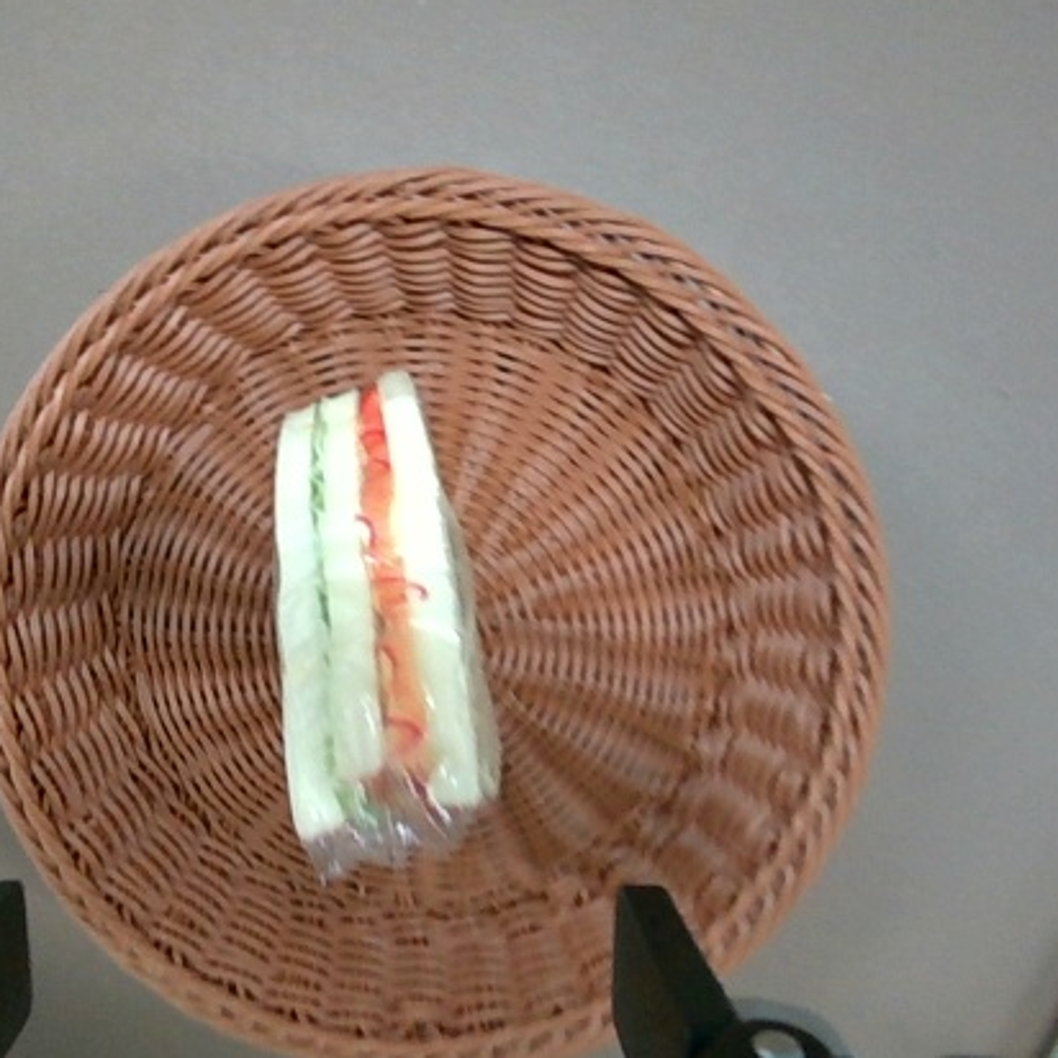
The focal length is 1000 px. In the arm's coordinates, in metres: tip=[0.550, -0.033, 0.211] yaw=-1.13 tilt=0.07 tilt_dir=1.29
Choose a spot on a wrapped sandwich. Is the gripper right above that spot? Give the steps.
Wrapped sandwich: at (376, 625)
Going straight down, the gripper lands at: (367, 754)
Error right in the picture ≈ 0.001 m
Error up in the picture ≈ 0.028 m
Picture right, in the arm's axes = (cos(yaw), sin(yaw)) = (cos(-1.13), sin(-1.13)) = (0.427, -0.904)
Picture up, in the arm's axes = (-sin(yaw), cos(yaw)) = (0.904, 0.427)
Move = error right × picture right + error up × picture up = 0.001 × (0.427, -0.904) + 0.028 × (0.904, 0.427) = (0.026, 0.011) m
New position = tip + move = (0.550, -0.033) + (0.026, 0.011) = (0.576, -0.022) m
Length of the move = √(0.026² + 0.011²) = 0.028 m
Lined up (within 0.02 m)? 0.028 ≥ 0.02, so no
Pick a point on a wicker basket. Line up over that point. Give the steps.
Wicker basket: at (704, 466)
Going straight down, the gripper lands at: (367, 754)
Error right in the picture ≈ 0.107 m
Error up in the picture ≈ 0.068 m
Picture right, in the arm's axes = (cos(yaw), sin(yaw)) = (cos(-1.13), sin(-1.13)) = (0.427, -0.904)
Picture up, in the arm's axes = (-sin(yaw), cos(yaw)) = (0.904, 0.427)
Move = error right × picture right + error up × picture up = 0.107 × (0.427, -0.904) + 0.068 × (0.904, 0.427) = (0.107, -0.068) m
New position = tip + move = (0.550, -0.033) + (0.107, -0.068) = (0.657, -0.101) m
Length of the move = √(0.107² + (-0.068)²) = 0.127 m
Already lined up (within 0.02 m)? 0.127 ≥ 0.02, so no
